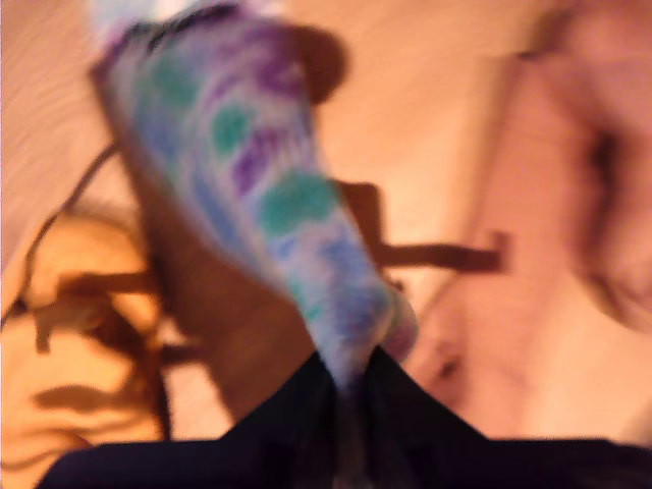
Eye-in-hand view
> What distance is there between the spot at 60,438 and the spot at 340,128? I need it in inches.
6.8 in
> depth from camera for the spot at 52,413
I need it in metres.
0.183 m
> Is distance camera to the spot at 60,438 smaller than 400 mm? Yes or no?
yes
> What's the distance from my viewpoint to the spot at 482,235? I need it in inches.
8.3 in
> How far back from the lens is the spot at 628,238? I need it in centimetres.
19.5 cm
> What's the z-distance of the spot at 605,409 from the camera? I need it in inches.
8.7 in
